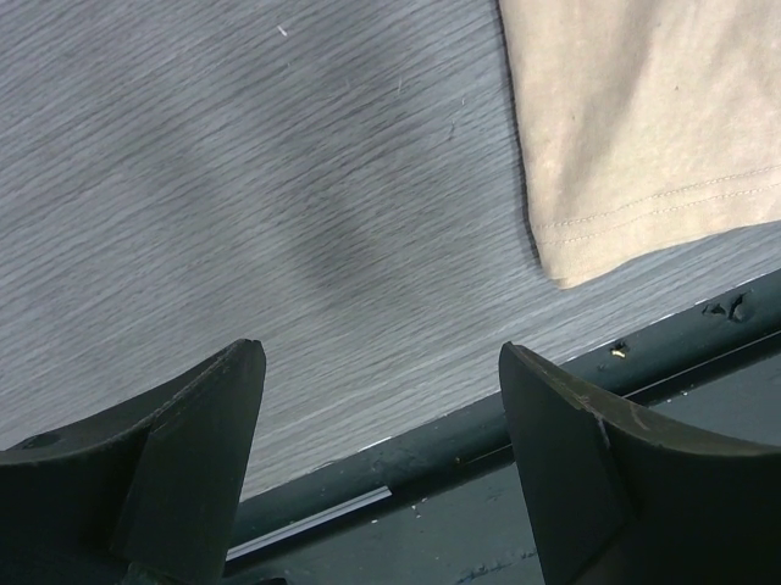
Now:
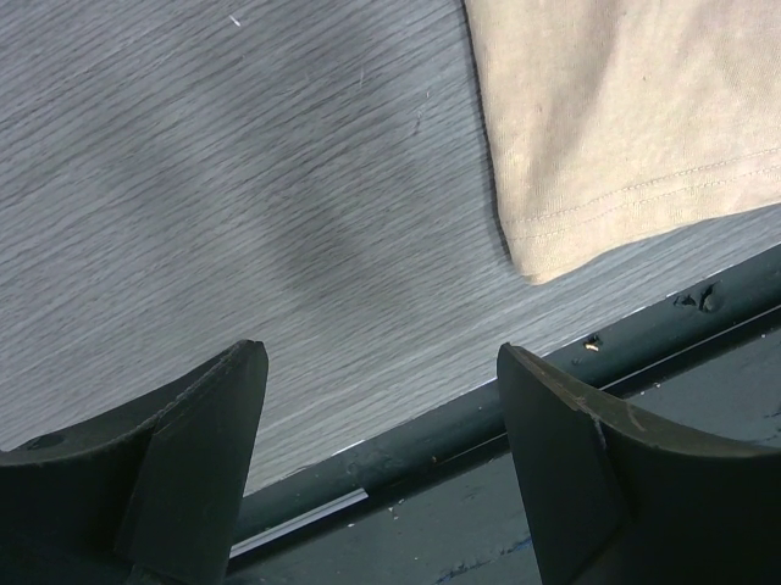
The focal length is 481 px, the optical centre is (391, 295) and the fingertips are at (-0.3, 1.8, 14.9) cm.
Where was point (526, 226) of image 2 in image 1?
[556, 230]
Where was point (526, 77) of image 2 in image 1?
[560, 86]
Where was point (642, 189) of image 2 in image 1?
[672, 196]
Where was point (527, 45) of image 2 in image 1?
[562, 55]
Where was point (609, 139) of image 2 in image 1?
[640, 147]
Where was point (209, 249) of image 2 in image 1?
[248, 246]
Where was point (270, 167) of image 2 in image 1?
[310, 169]
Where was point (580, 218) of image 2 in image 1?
[610, 224]
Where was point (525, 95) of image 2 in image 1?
[558, 104]
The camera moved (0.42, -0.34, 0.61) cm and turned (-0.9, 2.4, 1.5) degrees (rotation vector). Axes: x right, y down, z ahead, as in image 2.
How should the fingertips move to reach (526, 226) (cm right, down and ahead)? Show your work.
In image 1: (556, 230)
Lens distortion: small
Corrected for the turn = (556, 230) rotated by (0.9, -2.4, -1.5) degrees = (532, 219)
Shift in y = 219 - 226 = -7 px, too small to triangulate
Depth by eye ≈ 18.0 cm
Right of the camera = (x - centre x) × depth / focal length = (526 - 391) × 18.0 / 481 = 5.1 cm
Down from the camera = (y - centre y) × depth / focal length = (226 - 295) × 18.0 / 481 = -2.6 cm
From the fingertips = (right, down, depth) - fingertips = (5.1, -2.6, 18.0) - (-0.3, 1.8, 14.9) = (5.4, -4.4, 3.1) cm
Between the fingers? no
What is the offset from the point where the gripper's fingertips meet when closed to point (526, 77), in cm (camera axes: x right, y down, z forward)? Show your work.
In image 1: (560, 86)
Lens distortion: small
Corrected for the turn = (560, 86) rotated by (0.9, -2.4, -1.5) degrees = (533, 76)
Shift in x = 533 - 526 = 7 px, too small to triangulate
Depth by eye ≈ 16.6 cm
Right of the camera = (x - centre x) × depth / focal length = (526 - 391) × 16.6 / 481 = 4.7 cm
Down from the camera = (y - centre y) × depth / focal length = (77 - 295) × 16.6 / 481 = -7.5 cm
From the fingertips = (right, down, depth) - fingertips = (4.7, -7.5, 16.6) - (-0.3, 1.8, 14.9) = (5.0, -9.3, 1.7) cm
Between the fingers? no
